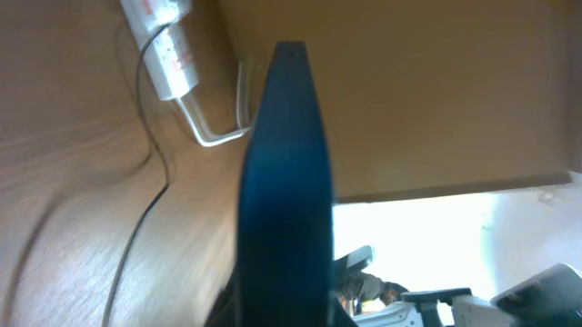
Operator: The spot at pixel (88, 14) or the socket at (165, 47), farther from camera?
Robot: The socket at (165, 47).
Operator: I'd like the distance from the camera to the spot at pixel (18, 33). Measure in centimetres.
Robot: About 26.6 centimetres.
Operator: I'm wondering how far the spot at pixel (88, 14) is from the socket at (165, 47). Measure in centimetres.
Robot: About 11.1 centimetres.
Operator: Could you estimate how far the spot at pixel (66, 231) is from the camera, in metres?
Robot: About 0.271 metres.
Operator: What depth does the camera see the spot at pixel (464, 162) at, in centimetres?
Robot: About 73.3 centimetres.
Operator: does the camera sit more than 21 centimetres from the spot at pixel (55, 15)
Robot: Yes.
